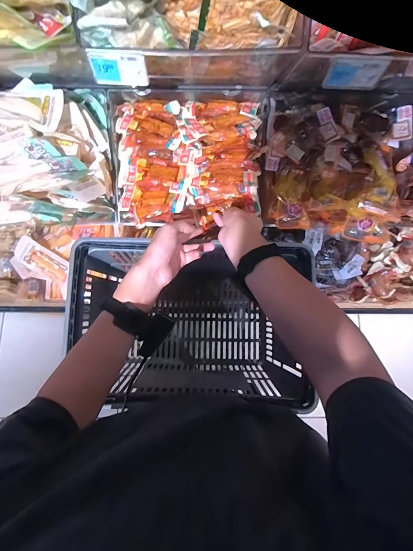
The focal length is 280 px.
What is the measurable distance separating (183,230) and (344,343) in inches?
11.78

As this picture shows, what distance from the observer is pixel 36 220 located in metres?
0.565

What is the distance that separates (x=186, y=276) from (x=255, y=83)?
481 mm

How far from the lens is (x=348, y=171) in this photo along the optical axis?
23.28 inches

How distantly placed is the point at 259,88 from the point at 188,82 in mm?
138

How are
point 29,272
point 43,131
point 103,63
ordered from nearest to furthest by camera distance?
point 103,63 → point 43,131 → point 29,272

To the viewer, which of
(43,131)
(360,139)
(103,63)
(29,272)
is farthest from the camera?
(29,272)

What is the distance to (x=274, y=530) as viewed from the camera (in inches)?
8.21

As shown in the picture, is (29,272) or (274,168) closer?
(274,168)

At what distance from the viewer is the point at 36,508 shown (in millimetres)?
221

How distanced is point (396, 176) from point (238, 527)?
0.665 m

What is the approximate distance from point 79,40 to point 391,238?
2.774 ft

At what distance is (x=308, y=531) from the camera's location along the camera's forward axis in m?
0.207

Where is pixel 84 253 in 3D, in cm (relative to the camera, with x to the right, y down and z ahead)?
(-24.5, -4.3, 57.1)

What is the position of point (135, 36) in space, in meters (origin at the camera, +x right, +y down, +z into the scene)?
(-0.092, -0.307, 0.365)

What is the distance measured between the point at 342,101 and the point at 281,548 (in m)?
0.695

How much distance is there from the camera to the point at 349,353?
29.5 centimetres

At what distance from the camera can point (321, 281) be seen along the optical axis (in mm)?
797

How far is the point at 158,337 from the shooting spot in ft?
1.436

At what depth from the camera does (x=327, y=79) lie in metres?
0.408

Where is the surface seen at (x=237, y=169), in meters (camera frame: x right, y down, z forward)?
(0.062, -0.209, 0.561)

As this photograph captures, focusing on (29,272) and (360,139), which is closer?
(360,139)

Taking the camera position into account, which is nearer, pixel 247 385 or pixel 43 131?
pixel 43 131
